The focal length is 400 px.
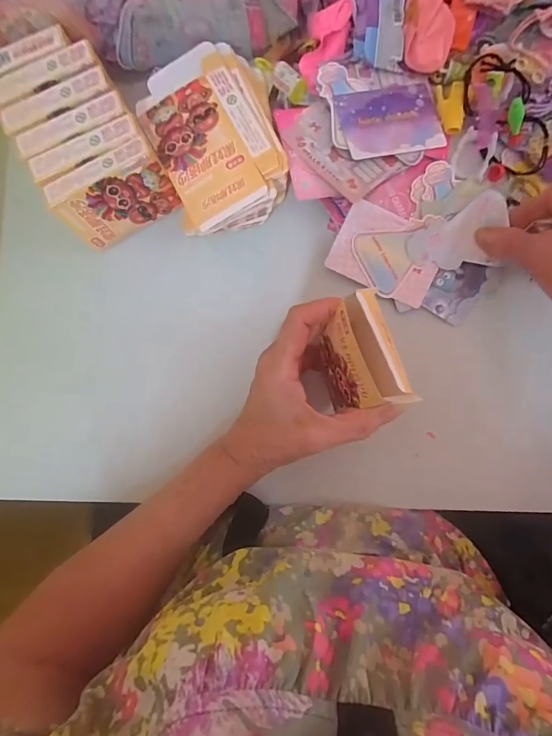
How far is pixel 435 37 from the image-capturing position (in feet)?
1.072

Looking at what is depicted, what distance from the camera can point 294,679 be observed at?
0.613 ft

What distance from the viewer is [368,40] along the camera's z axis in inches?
13.13

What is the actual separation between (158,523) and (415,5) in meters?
0.453

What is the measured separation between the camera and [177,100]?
0.326 m

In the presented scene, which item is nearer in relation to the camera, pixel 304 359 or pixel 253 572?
pixel 253 572

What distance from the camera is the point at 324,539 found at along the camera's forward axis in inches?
11.59

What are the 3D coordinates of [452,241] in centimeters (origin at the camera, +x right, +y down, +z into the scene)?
(14.4, -10.3, 32.6)

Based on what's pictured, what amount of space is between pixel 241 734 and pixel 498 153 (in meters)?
0.431

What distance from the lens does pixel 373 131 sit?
0.333m

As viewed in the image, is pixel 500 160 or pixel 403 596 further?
pixel 500 160

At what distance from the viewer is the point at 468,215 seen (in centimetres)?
32.1

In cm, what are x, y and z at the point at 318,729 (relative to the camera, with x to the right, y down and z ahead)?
(1.8, 15.4, 17.0)

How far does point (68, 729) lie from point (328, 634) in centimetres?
12.6

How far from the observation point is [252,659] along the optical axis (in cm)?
18.9

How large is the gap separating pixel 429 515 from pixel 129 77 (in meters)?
0.468

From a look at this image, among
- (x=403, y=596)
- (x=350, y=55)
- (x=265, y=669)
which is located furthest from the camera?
(x=350, y=55)

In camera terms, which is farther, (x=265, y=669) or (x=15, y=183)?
(x=15, y=183)

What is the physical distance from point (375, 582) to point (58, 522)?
527 millimetres

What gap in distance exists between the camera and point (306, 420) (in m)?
0.267

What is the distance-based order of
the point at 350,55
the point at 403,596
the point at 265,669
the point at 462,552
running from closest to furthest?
the point at 265,669 < the point at 403,596 < the point at 462,552 < the point at 350,55

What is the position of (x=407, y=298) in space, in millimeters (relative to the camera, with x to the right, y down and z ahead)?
(110, -58, 333)

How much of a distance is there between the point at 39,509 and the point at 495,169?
0.696 meters
